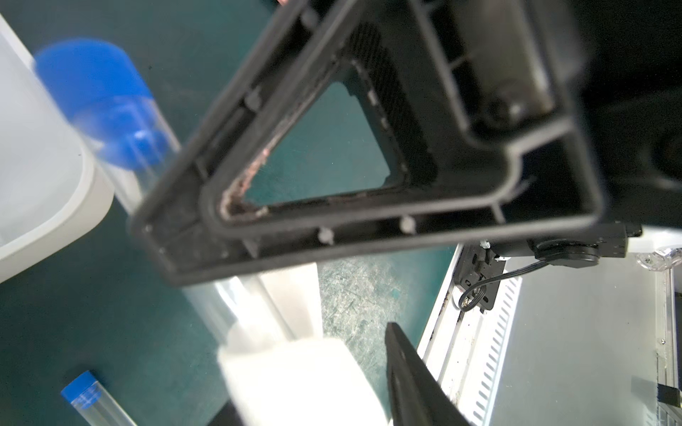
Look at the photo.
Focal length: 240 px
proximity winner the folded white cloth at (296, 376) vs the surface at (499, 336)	the folded white cloth at (296, 376)
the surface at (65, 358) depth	17.6 cm
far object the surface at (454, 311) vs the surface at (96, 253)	the surface at (454, 311)
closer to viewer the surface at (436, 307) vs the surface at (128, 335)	the surface at (128, 335)
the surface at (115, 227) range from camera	20.3 cm
